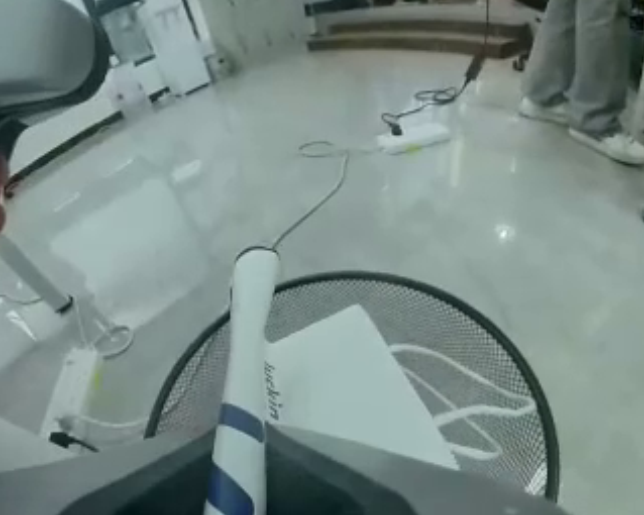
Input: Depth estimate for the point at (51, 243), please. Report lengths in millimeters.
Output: 859 millimeters
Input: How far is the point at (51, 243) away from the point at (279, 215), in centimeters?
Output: 90.0 centimeters
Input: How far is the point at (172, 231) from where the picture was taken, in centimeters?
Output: 77.4 centimeters
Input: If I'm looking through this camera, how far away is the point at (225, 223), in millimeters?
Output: 764 millimeters
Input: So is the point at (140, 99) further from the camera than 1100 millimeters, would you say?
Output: yes
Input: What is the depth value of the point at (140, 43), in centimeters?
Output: 230.3 centimeters
